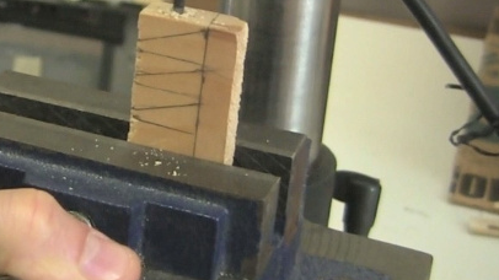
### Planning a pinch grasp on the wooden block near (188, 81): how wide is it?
Approx. 3.5 centimetres

